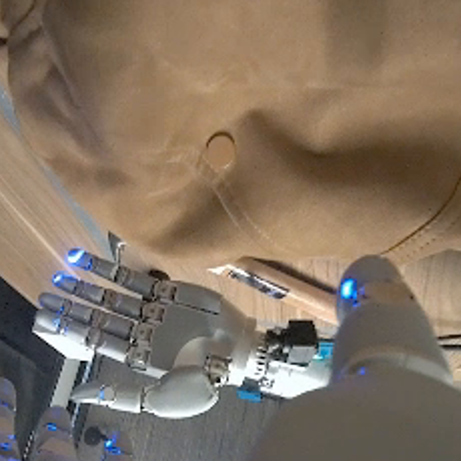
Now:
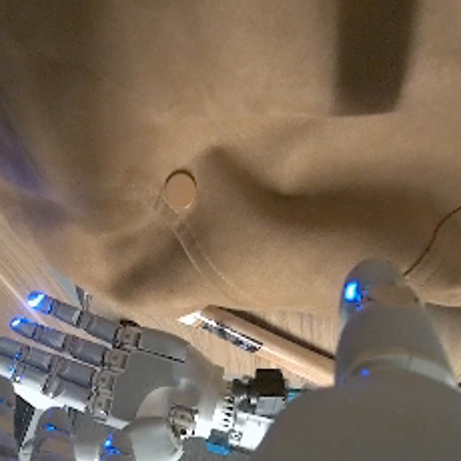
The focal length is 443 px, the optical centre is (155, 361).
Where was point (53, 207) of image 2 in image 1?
[104, 171]
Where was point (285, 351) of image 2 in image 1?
[312, 297]
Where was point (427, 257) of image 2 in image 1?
[448, 208]
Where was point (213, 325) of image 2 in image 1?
[242, 274]
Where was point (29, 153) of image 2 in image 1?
[88, 125]
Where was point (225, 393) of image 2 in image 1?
[258, 344]
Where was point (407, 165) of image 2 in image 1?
[433, 122]
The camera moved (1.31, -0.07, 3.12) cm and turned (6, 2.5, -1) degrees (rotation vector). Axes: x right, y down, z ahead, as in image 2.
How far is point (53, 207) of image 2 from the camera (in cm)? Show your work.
Same point in image 1: (104, 171)
Lens distortion: small, but non-square pixels can throw off triangulation
Depth ≈ 20.6 cm
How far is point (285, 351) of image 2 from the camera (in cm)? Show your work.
Same point in image 1: (312, 297)
Lens distortion: small, but non-square pixels can throw off triangulation
Depth ≈ 45.9 cm
